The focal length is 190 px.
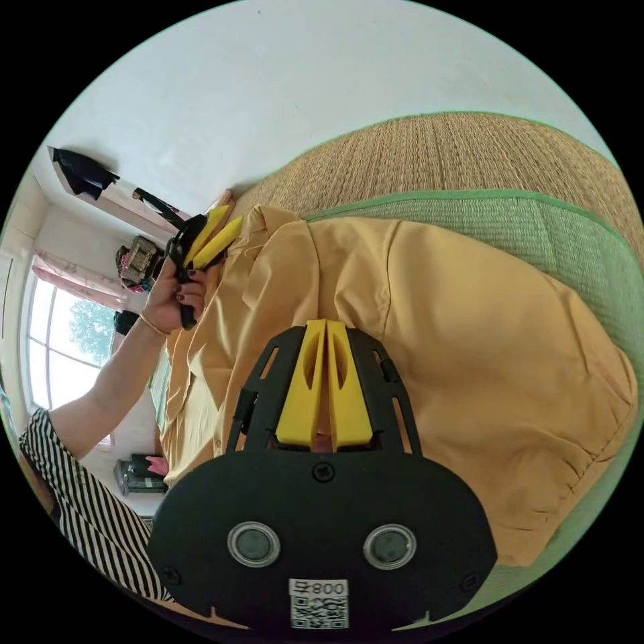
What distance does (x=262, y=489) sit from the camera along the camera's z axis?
39 millimetres

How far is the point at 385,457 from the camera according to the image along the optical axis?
0.047 meters

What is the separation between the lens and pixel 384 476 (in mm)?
43

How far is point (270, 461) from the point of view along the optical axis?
4.6 centimetres

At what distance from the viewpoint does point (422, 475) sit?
0.136 ft

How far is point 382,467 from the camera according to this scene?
0.147ft

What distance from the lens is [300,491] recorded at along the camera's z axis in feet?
0.130
